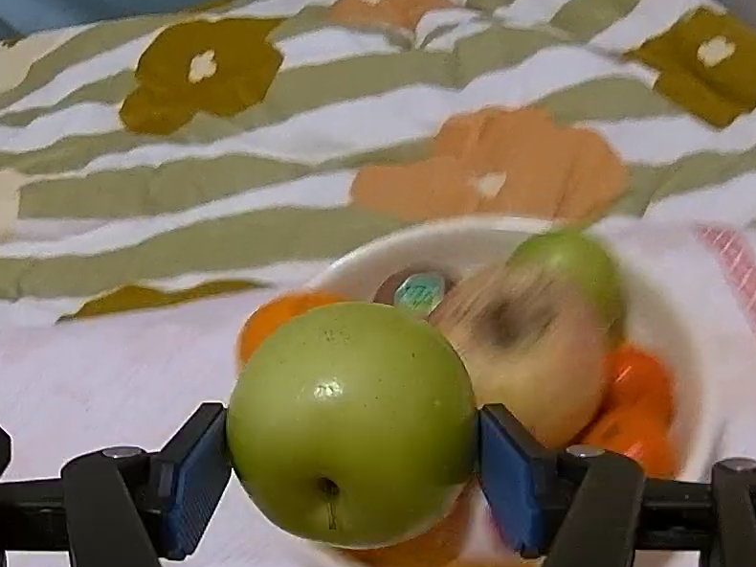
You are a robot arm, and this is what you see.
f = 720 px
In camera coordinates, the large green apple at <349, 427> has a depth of 12.1 centimetres.
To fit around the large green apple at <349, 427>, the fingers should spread 4.6 centimetres.
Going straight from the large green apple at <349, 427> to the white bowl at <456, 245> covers 24.4 centimetres.
